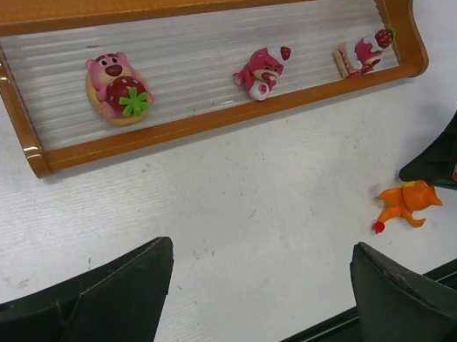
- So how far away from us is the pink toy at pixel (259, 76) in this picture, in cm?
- 35.6 centimeters
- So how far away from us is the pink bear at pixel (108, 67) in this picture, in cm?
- 28.5 centimeters
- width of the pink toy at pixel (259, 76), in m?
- 0.034 meters
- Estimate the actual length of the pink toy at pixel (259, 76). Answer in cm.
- 6.1 centimeters
